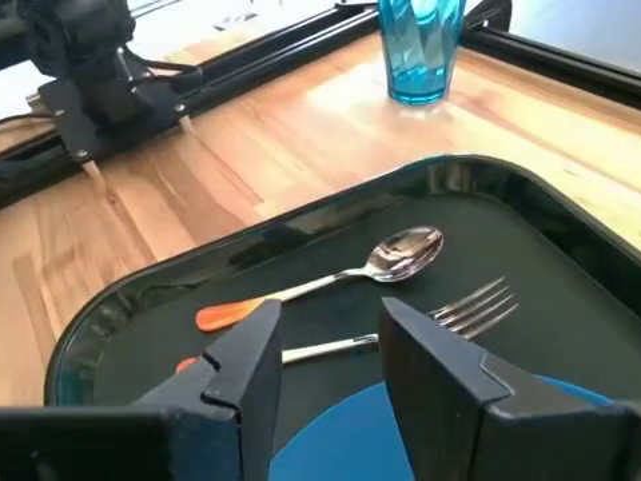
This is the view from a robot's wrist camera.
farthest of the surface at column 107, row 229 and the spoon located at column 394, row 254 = surface at column 107, row 229
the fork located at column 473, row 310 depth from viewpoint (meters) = 0.28
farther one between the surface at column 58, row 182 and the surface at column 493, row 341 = surface at column 58, row 182
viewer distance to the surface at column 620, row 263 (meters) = 0.27
